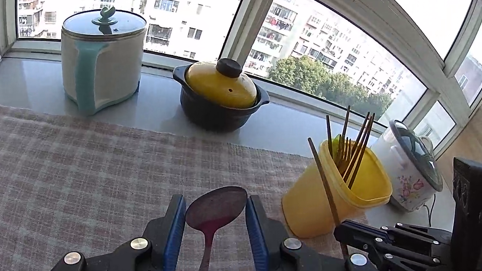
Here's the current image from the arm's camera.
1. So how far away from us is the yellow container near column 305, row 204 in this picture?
roughly 30.8 centimeters
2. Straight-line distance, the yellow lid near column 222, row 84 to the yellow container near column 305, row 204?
roughly 24.6 centimeters
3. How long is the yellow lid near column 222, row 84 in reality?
roughly 14.2 centimeters
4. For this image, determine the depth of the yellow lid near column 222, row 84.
roughly 39.3 centimeters
